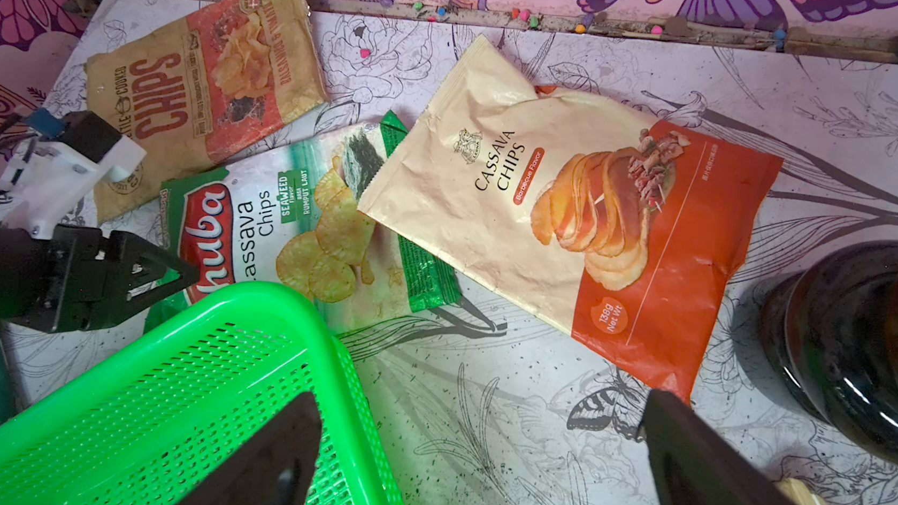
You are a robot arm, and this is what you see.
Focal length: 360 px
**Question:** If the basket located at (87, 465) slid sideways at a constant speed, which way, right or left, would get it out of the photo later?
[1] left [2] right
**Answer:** 2

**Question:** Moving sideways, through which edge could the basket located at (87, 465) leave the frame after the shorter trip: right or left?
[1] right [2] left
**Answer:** 2

